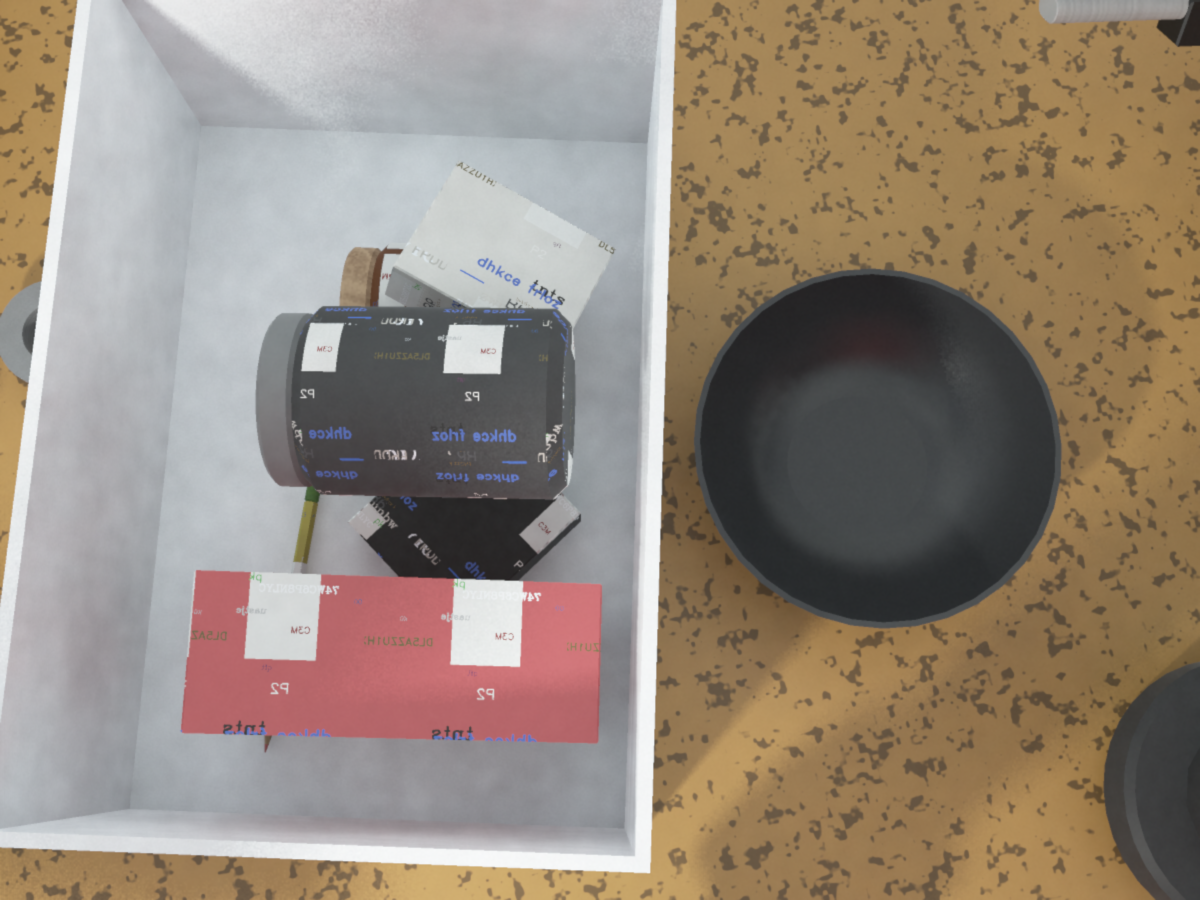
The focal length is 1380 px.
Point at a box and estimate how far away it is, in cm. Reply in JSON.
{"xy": [496, 253], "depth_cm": 63.3}
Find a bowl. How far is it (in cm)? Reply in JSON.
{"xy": [877, 448], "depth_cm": 73.0}
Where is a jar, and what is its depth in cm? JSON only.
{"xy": [418, 401], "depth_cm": 55.3}
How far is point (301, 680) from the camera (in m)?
0.58
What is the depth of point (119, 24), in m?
0.63
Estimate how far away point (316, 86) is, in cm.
71.3
